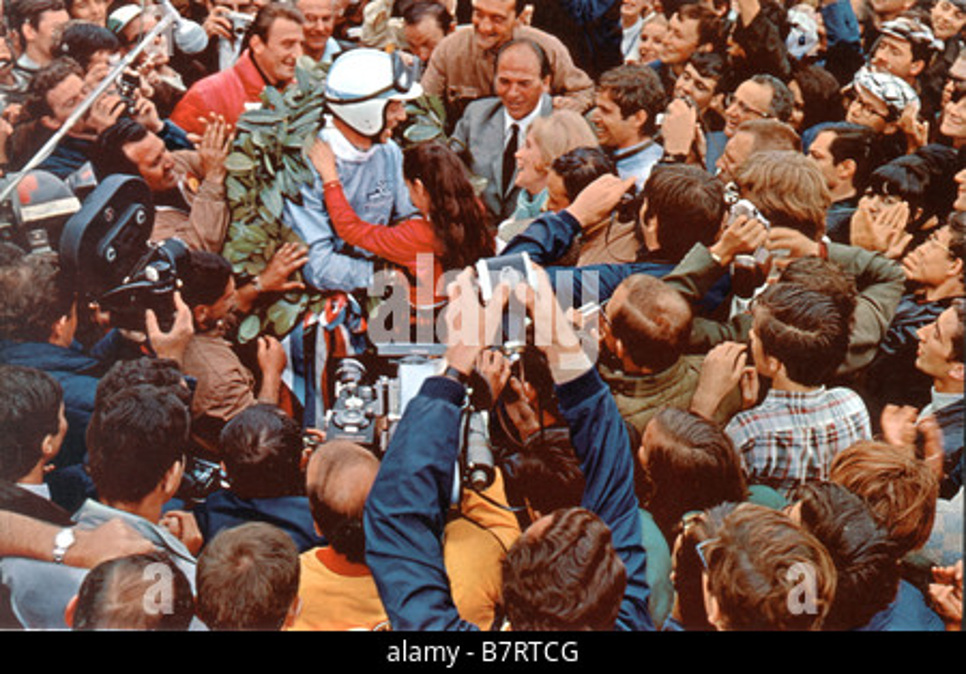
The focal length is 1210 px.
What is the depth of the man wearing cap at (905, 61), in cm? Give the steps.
Edge pixels: (922, 23), (922, 112)
Actual span ≈ 30.0 cm
Span in pixels = 112 - 23 = 89 px
Depth = focal length · actual span / span in pixels = 1210 · 30.0 / 89 = 407.9 cm
